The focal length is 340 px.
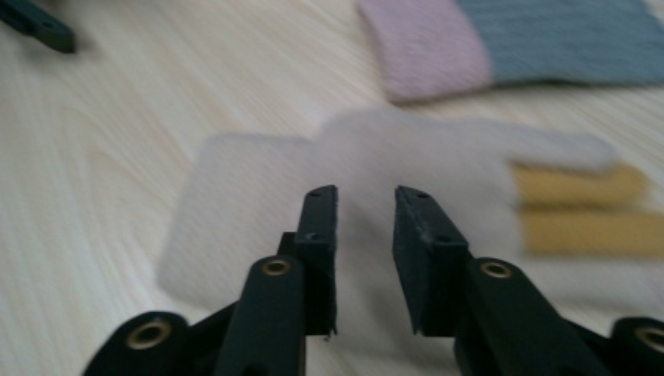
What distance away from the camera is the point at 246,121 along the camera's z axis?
0.596ft

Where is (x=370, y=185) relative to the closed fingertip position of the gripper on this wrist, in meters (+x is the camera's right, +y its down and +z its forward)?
(0.008, -0.010, 0.034)

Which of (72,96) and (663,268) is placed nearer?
(663,268)

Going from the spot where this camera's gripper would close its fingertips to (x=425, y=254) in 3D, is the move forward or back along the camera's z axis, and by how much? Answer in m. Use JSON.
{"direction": "back", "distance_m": 0.037}

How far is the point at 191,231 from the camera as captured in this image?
15.5cm

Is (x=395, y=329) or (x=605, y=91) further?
(x=605, y=91)

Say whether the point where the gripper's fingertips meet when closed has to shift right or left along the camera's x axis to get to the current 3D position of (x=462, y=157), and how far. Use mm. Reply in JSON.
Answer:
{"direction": "right", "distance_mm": 45}

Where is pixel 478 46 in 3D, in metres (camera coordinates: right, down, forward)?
(0.075, -0.073, 0.172)

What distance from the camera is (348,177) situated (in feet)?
0.50

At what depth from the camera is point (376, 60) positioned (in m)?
0.20

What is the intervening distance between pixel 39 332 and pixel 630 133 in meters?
0.28

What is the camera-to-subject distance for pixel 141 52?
21.4cm

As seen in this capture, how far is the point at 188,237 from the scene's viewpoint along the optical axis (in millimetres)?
154

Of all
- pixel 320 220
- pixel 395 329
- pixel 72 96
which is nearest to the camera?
pixel 320 220

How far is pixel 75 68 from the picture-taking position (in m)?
0.21

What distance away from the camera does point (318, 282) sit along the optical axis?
0.252 feet

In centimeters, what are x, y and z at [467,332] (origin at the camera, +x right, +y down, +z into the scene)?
(2.8, 3.0, 7.0)

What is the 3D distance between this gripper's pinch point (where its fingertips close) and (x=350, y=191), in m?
0.04

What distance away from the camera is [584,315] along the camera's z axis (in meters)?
0.13

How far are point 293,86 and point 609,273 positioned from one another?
0.17 meters

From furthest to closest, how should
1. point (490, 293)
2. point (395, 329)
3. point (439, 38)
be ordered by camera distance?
point (439, 38)
point (395, 329)
point (490, 293)

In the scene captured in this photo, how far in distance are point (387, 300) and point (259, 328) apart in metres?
0.08

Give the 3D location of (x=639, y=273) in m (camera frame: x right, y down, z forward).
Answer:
(0.123, 0.034, 0.135)

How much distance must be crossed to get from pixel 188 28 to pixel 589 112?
0.24 meters

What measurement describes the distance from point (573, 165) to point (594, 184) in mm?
11

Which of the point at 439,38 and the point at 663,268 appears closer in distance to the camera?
the point at 663,268

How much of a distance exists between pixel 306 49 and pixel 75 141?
5.46 inches
